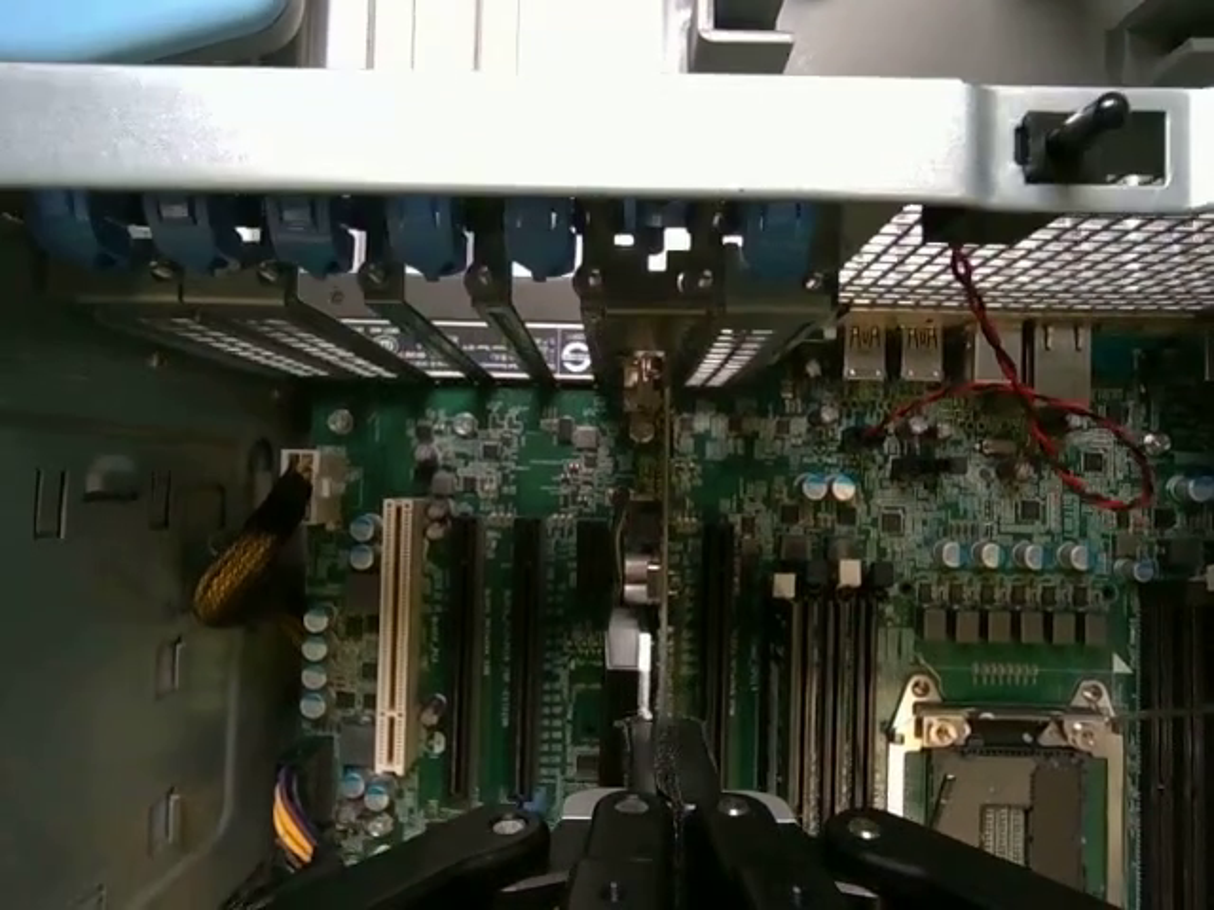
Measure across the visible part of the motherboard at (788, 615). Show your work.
Actual size ~ 27.7 cm
Edges: (307, 612), (1158, 619)
Apparent size = sqrt((1158 - 307)**2 + (619 - 612)**2) = 851 px
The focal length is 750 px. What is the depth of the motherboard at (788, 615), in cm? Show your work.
Distance = focal length * actual size / apparent size = 750 * 27.7 / 851 = 24.4 cm
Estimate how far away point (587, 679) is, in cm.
24.6
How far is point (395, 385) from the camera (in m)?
0.25
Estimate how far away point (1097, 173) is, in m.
0.10
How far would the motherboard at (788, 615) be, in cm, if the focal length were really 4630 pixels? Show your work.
Distance = focal length * actual size / apparent size = 4630 * 27.7 / 851 = 150.7 cm
